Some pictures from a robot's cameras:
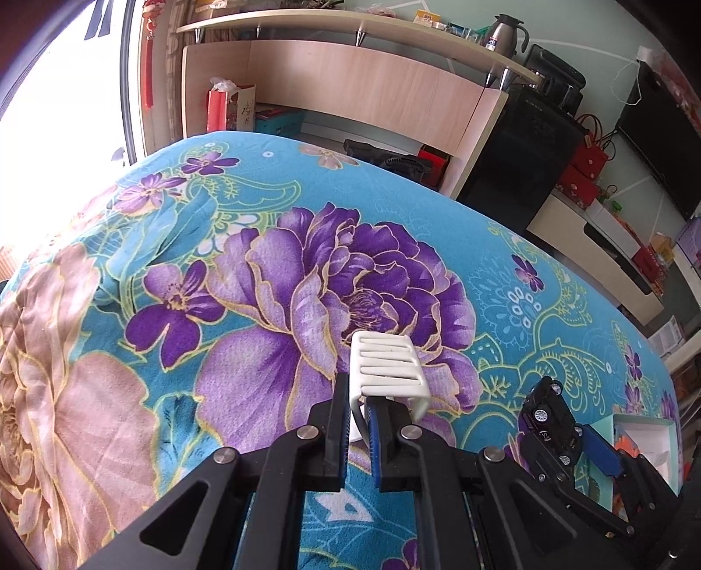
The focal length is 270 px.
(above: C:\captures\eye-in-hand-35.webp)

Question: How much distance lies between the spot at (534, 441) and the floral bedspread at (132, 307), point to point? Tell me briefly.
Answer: Just about 26.6 cm.

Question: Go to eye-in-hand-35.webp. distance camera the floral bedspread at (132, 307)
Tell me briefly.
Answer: About 12.5 cm.

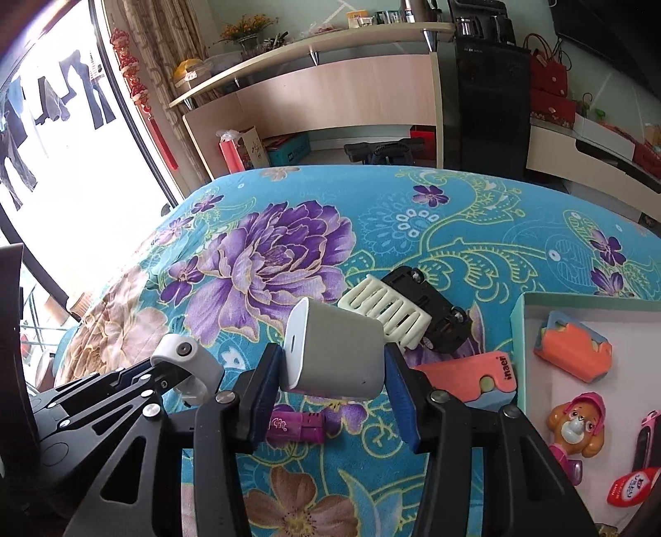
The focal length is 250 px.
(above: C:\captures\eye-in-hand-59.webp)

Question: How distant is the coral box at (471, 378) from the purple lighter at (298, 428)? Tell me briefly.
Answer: Looks like 11.0 cm.

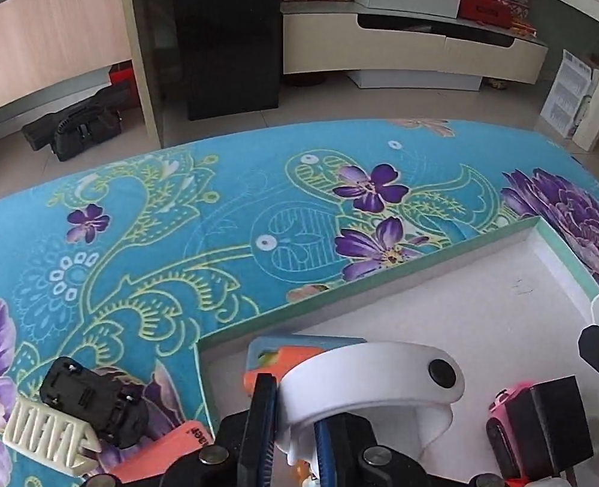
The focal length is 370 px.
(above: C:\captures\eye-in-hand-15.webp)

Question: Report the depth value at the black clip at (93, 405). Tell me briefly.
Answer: 17.1 cm from the camera.

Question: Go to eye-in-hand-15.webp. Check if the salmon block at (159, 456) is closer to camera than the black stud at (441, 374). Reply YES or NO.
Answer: NO

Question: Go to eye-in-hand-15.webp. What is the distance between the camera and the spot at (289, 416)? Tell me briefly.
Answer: It's 9.6 cm away.

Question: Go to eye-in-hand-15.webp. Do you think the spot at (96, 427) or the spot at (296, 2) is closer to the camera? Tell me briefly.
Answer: It looks like the spot at (96, 427) is nearer.

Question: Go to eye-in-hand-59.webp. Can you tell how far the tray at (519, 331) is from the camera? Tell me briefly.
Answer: I'd say 13.2 cm.

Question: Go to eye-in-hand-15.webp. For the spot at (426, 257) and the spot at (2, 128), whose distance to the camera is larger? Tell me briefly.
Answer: My answer is the spot at (2, 128).

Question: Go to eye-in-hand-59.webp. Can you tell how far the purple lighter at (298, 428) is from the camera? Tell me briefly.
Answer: I'd estimate 13.7 cm.

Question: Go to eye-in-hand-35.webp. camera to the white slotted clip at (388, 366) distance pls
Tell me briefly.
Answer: I'd estimate 11.6 cm.

